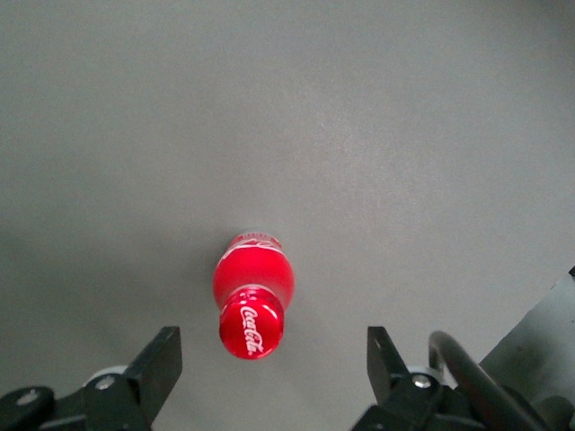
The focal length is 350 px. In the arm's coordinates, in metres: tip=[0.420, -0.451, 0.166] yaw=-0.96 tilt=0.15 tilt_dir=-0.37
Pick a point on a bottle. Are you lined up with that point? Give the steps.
Bottle: at (246, 319)
Spot straight below the gripper: (269, 334)
Gap right in the picture ≈ -0.010 m
Gap up in the picture ≈ 0.015 m
Picture right, in the arm's axes = (cos(yaw), sin(yaw)) = (cos(-0.96), sin(-0.96)) = (0.574, -0.819)
Picture up, in the arm's axes = (-sin(yaw), cos(yaw)) = (0.819, 0.574)
Move = gap right × picture right + gap up × picture up = -0.010 × (0.574, -0.819) + 0.015 × (0.819, 0.574) = (0.007, 0.017) m
Goal = tip + move = (0.420, -0.451) + (0.007, 0.017) = (0.427, -0.434) m
Distance to move = √(0.007² + 0.017²) = 0.018 m
Lined up (within 0.02 m)? 0.018 < 0.02, so yes
